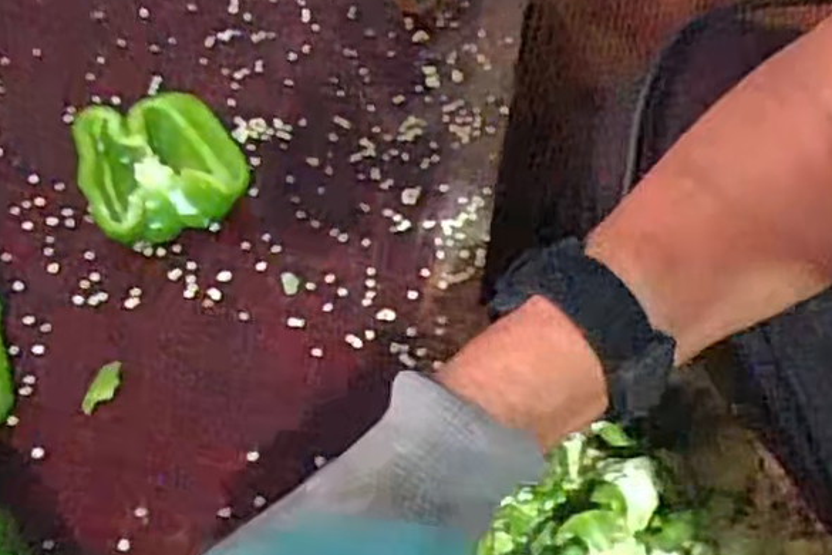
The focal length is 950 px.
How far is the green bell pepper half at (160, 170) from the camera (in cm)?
46.8
